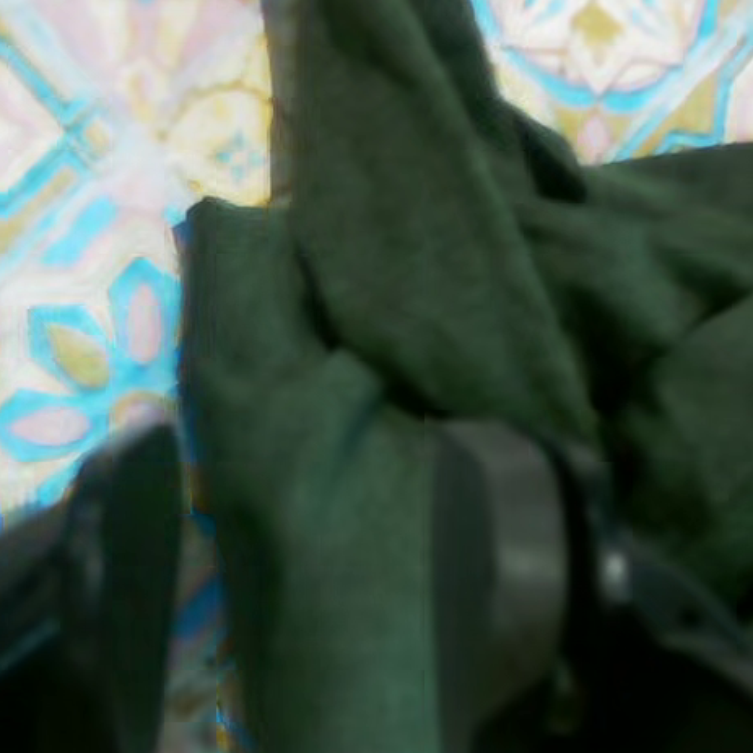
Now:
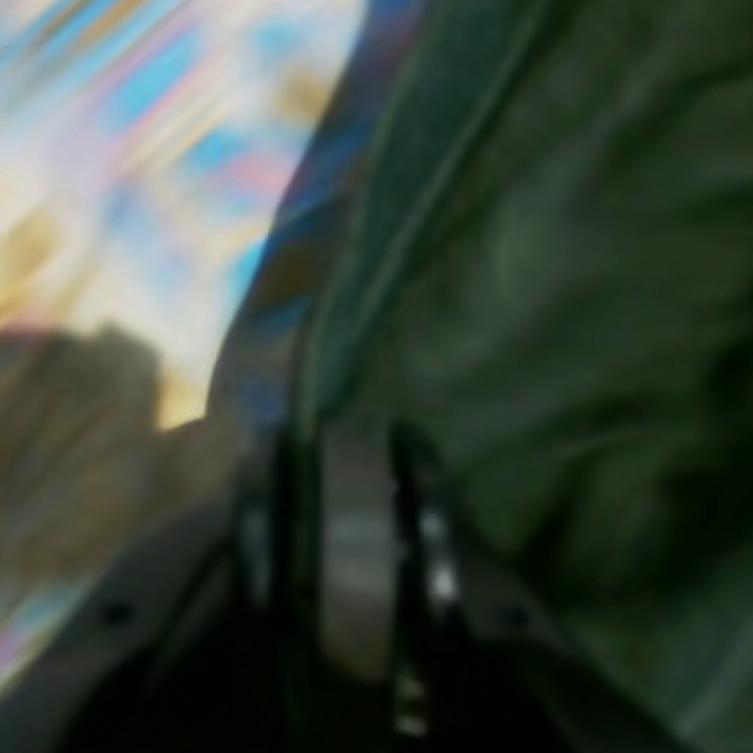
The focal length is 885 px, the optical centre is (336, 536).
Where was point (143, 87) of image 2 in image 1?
out of view
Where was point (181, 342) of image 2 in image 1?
out of view
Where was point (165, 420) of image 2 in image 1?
out of view
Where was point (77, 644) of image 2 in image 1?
on the gripper
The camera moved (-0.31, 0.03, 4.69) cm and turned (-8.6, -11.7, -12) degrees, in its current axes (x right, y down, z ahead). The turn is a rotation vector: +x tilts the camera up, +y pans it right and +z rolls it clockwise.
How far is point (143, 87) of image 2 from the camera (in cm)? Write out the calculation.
Match in image 1: out of view, so can't triangulate
Depth by eye ~ 14.8 cm
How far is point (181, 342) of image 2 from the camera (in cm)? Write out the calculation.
Match in image 1: out of view, so can't triangulate
Depth by eye ~ 15.9 cm
